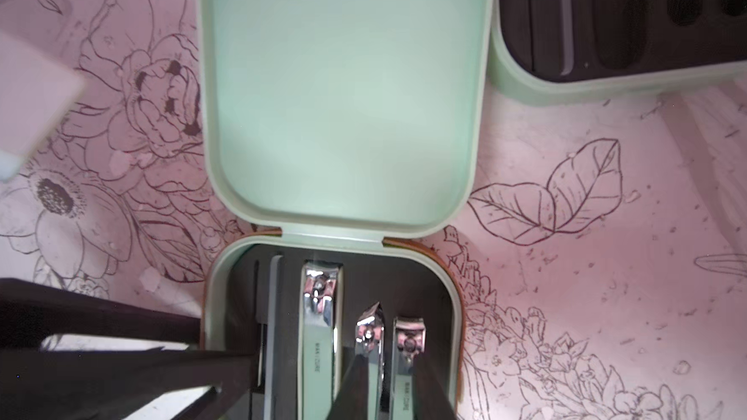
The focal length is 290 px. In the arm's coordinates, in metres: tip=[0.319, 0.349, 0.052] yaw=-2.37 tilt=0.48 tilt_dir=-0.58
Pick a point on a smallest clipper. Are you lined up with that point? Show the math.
Smallest clipper: pixel (408, 334)
Going straight down, the gripper lands at: (397, 340)
Error right in the image: about 0.005 m
Error up in the image: about 0.002 m
Image right, in the arm's axes = (cos(yaw), sin(yaw)) = (cos(-2.37), sin(-2.37)) = (-0.717, -0.697)
Image up, in the arm's axes = (-sin(yaw), cos(yaw)) = (0.697, -0.717)
Move = error right * image right + error up * image up = 0.005 * (-0.717, -0.697) + 0.002 * (0.697, -0.717) = (-0.002, -0.005) m
Target = tip + move = (0.319, 0.349) + (-0.002, -0.005) = (0.317, 0.344) m
Distance to move = sqrt((-0.002)^2 + (-0.005)^2) = 0.005 m
Lined up (within 0.02 m)? 0.005 < 0.02, so yes
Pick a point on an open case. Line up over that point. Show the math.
Open case: pixel (342, 92)
Going straight down, the gripper lands at: (397, 340)
Error right in the image: about -0.021 m
Error up in the image: about 0.093 m
Image right, in the arm's axes = (cos(yaw), sin(yaw)) = (cos(-2.37), sin(-2.37)) = (-0.717, -0.697)
Image up, in the arm's axes = (-sin(yaw), cos(yaw)) = (0.697, -0.717)
Move = error right * image right + error up * image up = -0.021 * (-0.717, -0.697) + 0.093 * (0.697, -0.717) = (0.080, -0.052) m
Target = tip + move = (0.319, 0.349) + (0.080, -0.052) = (0.399, 0.297) m
Distance to move = sqrt(0.080^2 + (-0.052)^2) = 0.095 m
Lined up before the move (within 0.02 m)? 0.095 >= 0.02, so no
